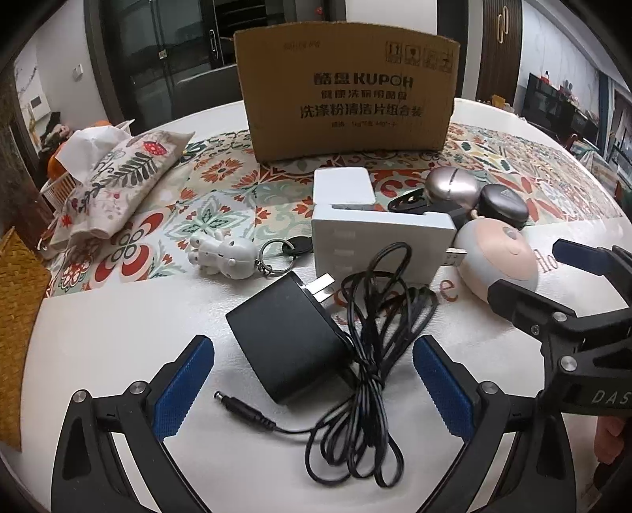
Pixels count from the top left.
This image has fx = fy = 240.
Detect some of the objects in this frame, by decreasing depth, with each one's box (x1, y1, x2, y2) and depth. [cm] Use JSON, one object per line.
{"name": "brown cardboard box", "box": [235, 22, 459, 161], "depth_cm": 17.9}
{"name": "silver computer mouse", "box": [424, 167, 481, 209], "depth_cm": 16.3}
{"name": "dark gray oval case", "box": [477, 184, 529, 230], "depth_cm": 15.4}
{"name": "white figurine keychain", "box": [188, 230, 312, 279], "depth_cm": 13.5}
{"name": "pink and white round device", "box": [455, 217, 538, 302], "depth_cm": 11.4}
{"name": "black power adapter", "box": [226, 271, 350, 403], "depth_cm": 9.9}

